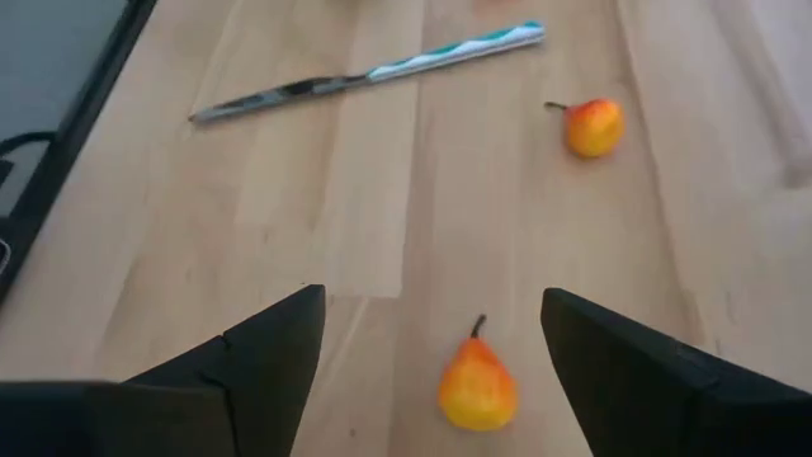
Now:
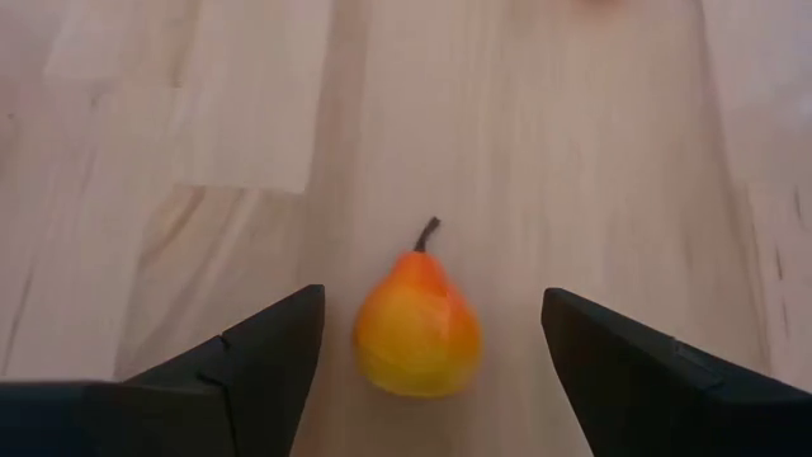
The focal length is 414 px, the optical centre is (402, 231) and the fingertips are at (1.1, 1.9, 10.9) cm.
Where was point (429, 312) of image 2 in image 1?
[483, 375]
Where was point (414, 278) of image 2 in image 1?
[472, 355]
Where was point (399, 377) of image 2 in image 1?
[467, 418]
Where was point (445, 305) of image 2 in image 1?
[494, 370]
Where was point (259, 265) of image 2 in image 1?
[370, 350]
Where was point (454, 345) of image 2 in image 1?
[501, 398]
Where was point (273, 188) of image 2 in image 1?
[377, 295]
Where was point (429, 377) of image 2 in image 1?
[484, 416]
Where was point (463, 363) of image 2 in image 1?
[506, 409]
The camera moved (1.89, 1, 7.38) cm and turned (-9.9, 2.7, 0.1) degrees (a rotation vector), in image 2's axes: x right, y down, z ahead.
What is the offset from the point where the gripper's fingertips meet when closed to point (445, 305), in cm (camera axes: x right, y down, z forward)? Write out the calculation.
In image 1: (494, 370)
Lens distortion: small
With the camera's turn undone = (494, 370) rotated by (9.9, -2.7, -0.1) degrees = (471, 293)
Shift in x = 471 - 445 = 26 px
Pixels from centre = 471 - 402 = 69 px
Depth = (focal length * move right - pixels from centre * move ahead) / shift = (414 * 1.89 - 69 * 7.38) / 26 = (782.46 - 509.22) / 26 = 273.24 / 26 = 10.5 cm
Right of the camera = (x - centre x) * depth / focal length = (445 - 402) * 10.5 / 414 = 1.1 cm
Down from the camera = (y - centre y) * depth / focal length = (305 - 231) * 10.5 / 414 = 1.9 cm
From the fingertips = (right, down, depth) - fingertips = (1.1, 1.9, 10.5) - (1.1, 1.9, 10.9) = (0.0, 0.0, -0.4) cm
Would closing now pinch that exact spot? yes
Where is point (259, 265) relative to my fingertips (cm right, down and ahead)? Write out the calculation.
In image 1: (370, 350)
Lens distortion: small
With the camera's turn undone = (370, 350) rotated by (9.9, -2.7, -0.1) degrees = (352, 276)
Shift in x = 352 - 259 = 93 px
Pixels from centre = 352 - 402 = -50 px
Depth = (focal length * move right - pixels from centre * move ahead) / shift = (414 * 1.89 - (-50) * 7.38) / 93 = (782.46 - (-369)) / 93 = 1151.46 / 93 = 12.4 cm
Right of the camera = (x - centre x) * depth / focal length = (259 - 402) * 12.4 / 414 = -4.3 cm
Down from the camera = (y - centre y) * depth / focal length = (265 - 231) * 12.4 / 414 = 1.0 cm
From the fingertips = (right, down, depth) - fingertips = (-4.3, 1.0, 12.4) - (1.1, 1.9, 10.9) = (-5.4, -0.9, 1.5) cm
Would closing now pinch that exact spot? no
